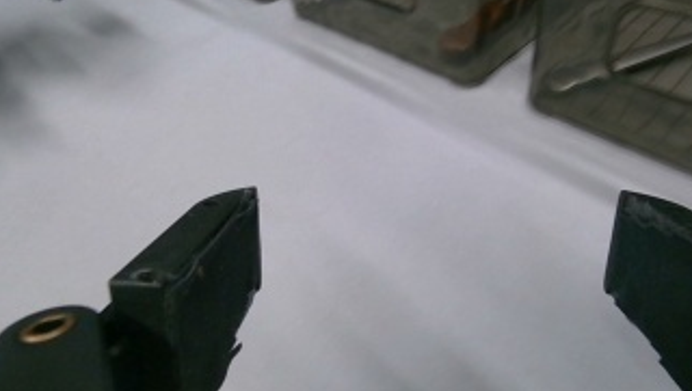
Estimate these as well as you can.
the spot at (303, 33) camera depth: 0.295 m
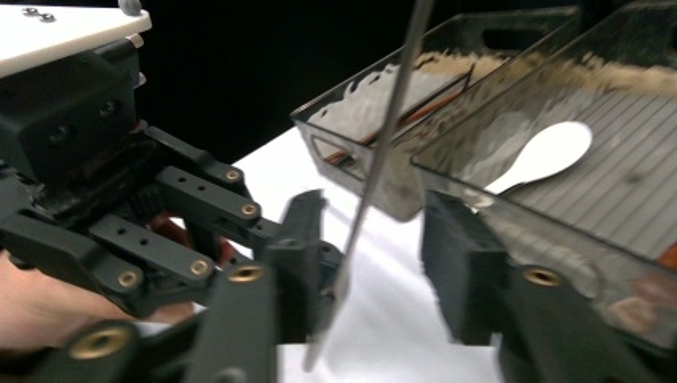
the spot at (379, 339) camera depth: 0.222 m
